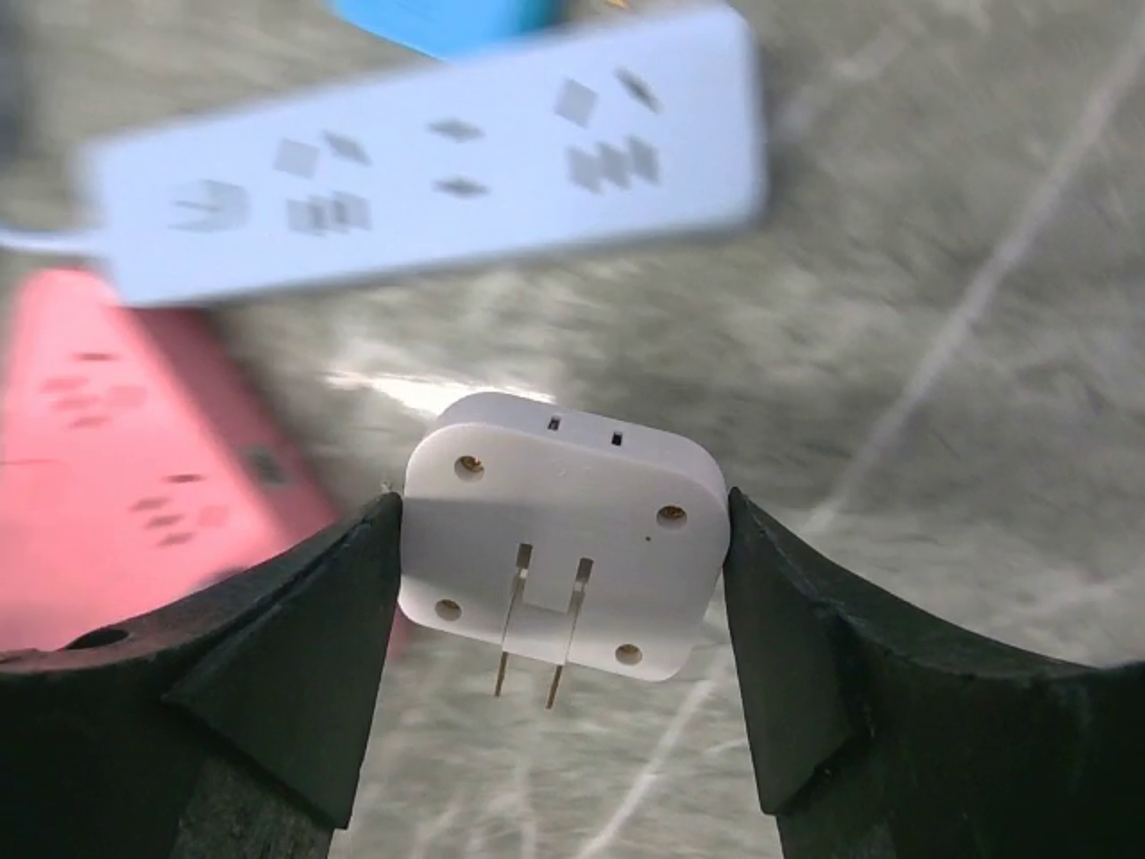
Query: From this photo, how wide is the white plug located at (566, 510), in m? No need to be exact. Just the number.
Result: 0.06
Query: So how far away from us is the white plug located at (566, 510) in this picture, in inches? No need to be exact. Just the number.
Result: 5
